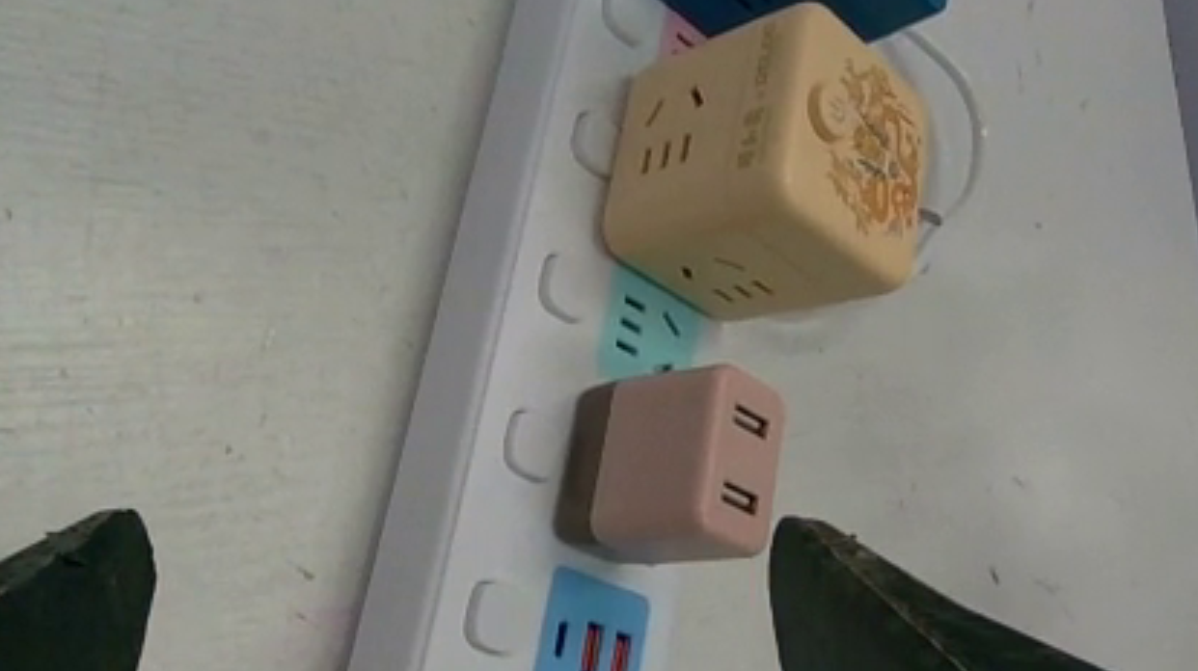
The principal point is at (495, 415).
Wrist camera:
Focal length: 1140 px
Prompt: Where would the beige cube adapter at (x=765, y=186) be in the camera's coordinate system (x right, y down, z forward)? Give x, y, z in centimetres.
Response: (5.9, -5.1, 25.1)

